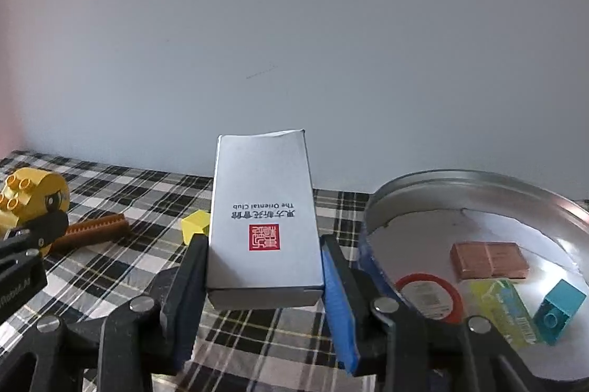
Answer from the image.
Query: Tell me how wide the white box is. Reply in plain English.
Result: Measured across, the white box comes to 1.5 inches.
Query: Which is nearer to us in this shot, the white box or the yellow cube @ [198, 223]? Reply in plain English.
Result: Depth-wise, of the white box and the yellow cube @ [198, 223], the nearer is the white box.
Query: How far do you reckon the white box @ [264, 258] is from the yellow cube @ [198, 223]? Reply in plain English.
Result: The real-world distance between the white box @ [264, 258] and the yellow cube @ [198, 223] is approximately 7.2 inches.
